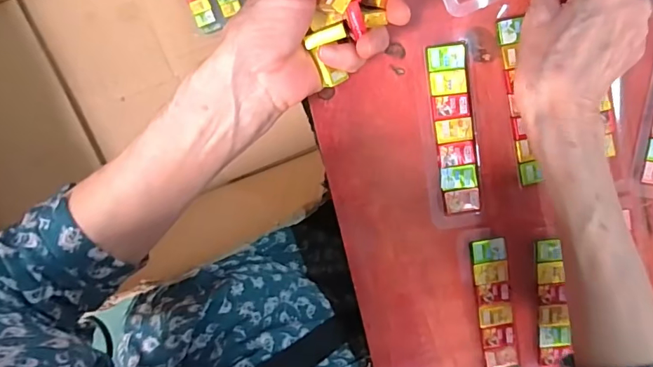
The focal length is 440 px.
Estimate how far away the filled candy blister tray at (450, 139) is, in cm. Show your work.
Edge pixels: (444, 43), (464, 213)
Real size ≈ 12.1 cm
Size in pixels = √((464 − 444)² + (213 − 43)²) = 171 px
Distance from the camera = focal length × real size / size in pixels = 440 × 12.1 / 171 = 31.1 cm
